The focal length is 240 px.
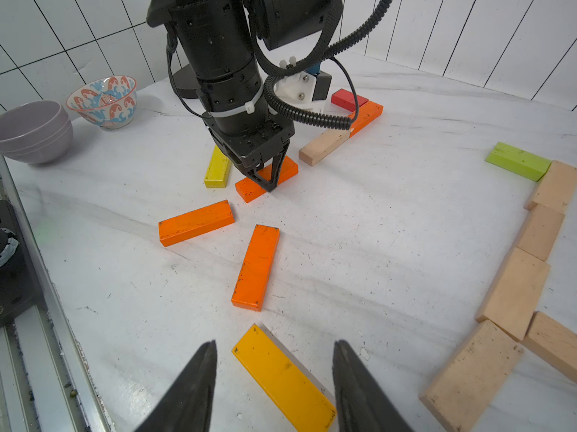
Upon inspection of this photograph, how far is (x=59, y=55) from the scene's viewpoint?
17.05 inches

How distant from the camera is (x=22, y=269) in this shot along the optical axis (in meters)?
0.26

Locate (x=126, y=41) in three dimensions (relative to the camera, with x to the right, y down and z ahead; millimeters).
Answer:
(-353, -354, 504)

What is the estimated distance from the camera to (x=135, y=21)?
50.0 centimetres

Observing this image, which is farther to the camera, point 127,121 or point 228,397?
point 127,121

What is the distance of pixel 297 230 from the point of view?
0.30 m

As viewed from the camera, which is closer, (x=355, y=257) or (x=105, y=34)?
(x=355, y=257)

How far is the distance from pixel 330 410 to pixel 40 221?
419 mm

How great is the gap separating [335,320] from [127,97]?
47.0 cm

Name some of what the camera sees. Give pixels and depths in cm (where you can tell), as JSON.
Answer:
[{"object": "patterned bowl", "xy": [102, 101]}, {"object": "golden block", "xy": [282, 377], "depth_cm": 19.5}, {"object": "grey bowl", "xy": [26, 130]}]

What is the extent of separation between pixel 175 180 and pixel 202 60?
0.21 m

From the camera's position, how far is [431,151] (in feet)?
1.23

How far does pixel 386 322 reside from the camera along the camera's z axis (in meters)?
0.23

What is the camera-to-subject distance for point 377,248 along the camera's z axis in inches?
11.00

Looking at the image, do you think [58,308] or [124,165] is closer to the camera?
[58,308]

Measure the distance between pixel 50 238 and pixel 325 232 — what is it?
1.169 ft

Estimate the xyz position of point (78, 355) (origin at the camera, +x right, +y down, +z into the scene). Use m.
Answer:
(-0.201, 0.124, 0.219)

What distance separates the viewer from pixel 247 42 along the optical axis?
7.76 inches
